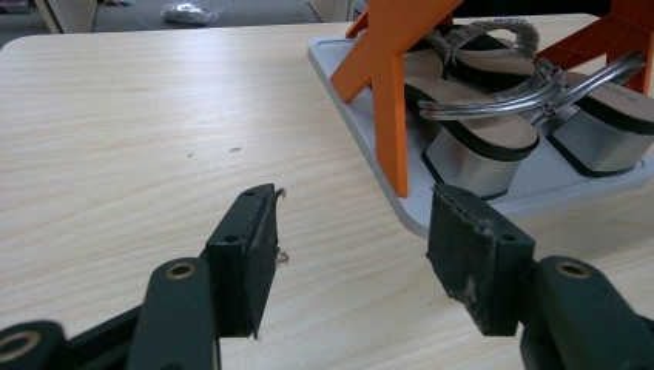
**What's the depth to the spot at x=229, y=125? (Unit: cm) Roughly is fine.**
27 centimeters

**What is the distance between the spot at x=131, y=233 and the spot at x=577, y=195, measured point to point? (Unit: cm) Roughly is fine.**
31 centimeters

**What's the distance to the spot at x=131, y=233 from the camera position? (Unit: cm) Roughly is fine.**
20 centimeters

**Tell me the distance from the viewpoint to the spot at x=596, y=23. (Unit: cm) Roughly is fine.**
30 centimeters

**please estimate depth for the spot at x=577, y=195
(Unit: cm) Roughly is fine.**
25 centimeters

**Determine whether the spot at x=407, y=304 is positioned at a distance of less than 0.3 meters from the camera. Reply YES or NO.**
YES

